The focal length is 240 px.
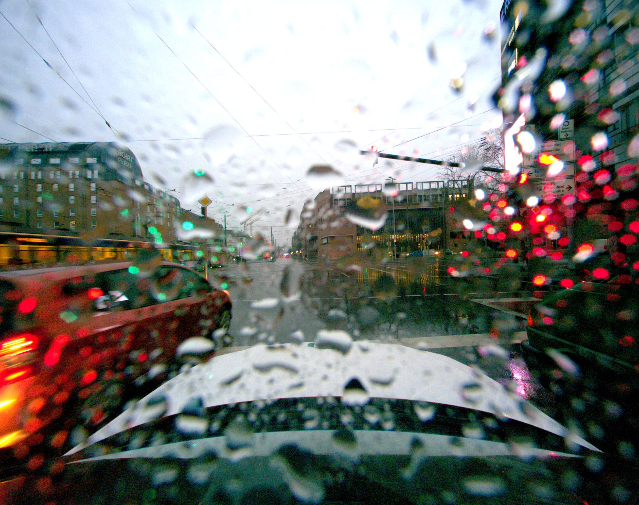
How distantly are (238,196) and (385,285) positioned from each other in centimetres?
3556

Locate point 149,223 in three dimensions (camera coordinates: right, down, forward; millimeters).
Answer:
(-47609, -7492, 65220)

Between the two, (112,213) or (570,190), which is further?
(112,213)

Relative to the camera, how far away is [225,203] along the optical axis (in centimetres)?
1088

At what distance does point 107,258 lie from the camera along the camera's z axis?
8.40 ft

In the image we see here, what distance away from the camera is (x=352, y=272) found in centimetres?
6634

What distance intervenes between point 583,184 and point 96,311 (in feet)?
56.8

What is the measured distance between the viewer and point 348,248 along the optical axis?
6789cm

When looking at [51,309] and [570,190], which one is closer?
[51,309]

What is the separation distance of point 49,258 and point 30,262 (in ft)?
0.54

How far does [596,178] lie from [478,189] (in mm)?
4571

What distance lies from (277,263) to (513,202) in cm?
5003

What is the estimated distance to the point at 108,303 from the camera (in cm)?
245

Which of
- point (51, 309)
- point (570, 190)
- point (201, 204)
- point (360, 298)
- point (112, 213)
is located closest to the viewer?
point (51, 309)

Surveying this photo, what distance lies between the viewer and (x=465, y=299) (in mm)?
7398

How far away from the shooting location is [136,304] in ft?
9.48

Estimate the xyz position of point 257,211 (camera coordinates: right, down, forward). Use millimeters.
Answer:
(-3166, -1864, 11420)

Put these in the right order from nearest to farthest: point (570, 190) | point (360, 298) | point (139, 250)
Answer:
point (360, 298)
point (570, 190)
point (139, 250)

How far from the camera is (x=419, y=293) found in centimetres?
854

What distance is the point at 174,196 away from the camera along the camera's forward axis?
10057 mm

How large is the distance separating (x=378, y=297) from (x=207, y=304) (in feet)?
18.0

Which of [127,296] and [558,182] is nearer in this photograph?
[127,296]

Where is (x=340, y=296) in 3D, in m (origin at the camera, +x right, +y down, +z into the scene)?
(0.59, 1.56, 8.35)
